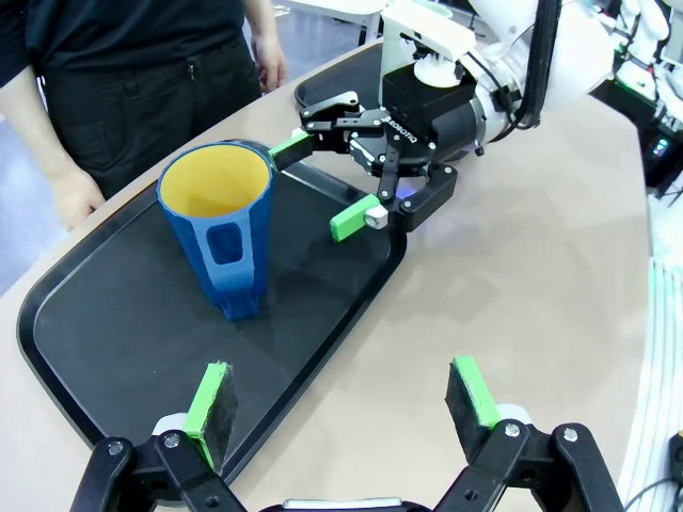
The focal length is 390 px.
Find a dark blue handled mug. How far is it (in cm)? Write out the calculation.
Position in the image: (215, 196)
Endpoints: (174, 231), (267, 231)
Size in pixels = 267 − 174 = 93 px
Real size ≈ 6.4 cm
Depth = focal length × real size / size in pixels = 390 × 6.4 / 93 = 26.8 cm
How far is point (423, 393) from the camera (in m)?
0.294
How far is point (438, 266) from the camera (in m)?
0.372
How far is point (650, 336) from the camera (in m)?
0.511
